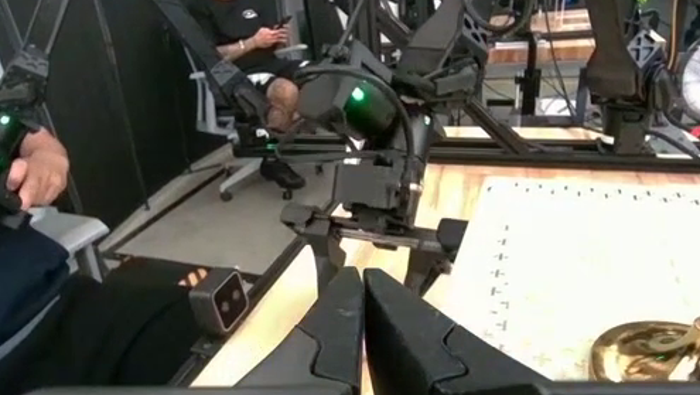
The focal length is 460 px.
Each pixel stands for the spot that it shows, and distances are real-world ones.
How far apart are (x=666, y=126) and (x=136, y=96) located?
260.5 cm

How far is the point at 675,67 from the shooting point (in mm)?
597

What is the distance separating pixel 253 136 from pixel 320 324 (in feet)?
2.693

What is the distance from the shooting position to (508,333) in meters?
0.202

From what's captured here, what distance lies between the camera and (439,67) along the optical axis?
0.407 meters

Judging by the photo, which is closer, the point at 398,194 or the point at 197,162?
the point at 398,194

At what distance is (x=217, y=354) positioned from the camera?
15.51 inches

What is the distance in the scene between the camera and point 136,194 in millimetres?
2659

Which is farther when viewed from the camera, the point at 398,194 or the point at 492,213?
the point at 398,194

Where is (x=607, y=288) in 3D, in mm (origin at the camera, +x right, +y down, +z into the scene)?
(122, 43, 224)

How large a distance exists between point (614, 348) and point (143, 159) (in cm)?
287.6

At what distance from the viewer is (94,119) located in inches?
91.05

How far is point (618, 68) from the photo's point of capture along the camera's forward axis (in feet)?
1.931

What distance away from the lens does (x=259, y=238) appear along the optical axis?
2.284 meters

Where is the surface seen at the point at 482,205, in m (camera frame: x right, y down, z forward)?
(0.087, 0.006, 0.311)

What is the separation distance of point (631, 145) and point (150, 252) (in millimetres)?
2164

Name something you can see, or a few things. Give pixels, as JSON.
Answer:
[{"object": "person", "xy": [246, 33]}]

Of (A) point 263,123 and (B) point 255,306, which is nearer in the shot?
(B) point 255,306
